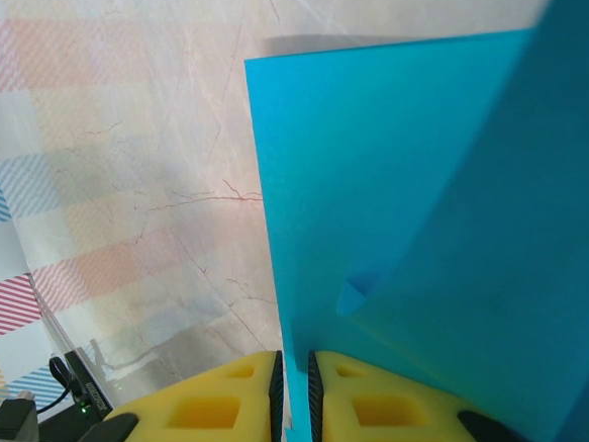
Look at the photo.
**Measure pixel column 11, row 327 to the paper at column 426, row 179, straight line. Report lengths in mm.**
As the crow flies, pixel column 11, row 327 to the paper at column 426, row 179 is 730 mm.

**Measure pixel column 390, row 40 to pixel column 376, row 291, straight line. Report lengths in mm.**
As the crow flies, pixel column 390, row 40 to pixel column 376, row 291 is 41 mm.

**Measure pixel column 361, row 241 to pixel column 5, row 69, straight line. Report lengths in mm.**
As the crow flies, pixel column 361, row 241 to pixel column 5, row 69 is 302 mm.

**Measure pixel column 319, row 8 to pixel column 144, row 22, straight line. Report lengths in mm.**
As the crow flies, pixel column 319, row 8 to pixel column 144, row 22 is 65 mm.

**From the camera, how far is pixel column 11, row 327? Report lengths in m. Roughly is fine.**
The distance between the lens and pixel column 11, row 327 is 0.60 m.

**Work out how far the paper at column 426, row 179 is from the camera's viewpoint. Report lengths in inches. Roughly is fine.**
From the lens, the paper at column 426, row 179 is about 2 in away.

